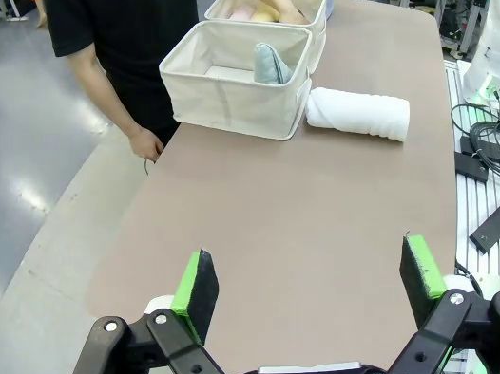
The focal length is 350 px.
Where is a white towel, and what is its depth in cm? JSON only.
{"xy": [350, 112], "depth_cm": 66.1}
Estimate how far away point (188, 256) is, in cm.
54.7
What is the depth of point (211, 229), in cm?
58.1
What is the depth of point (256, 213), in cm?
60.0
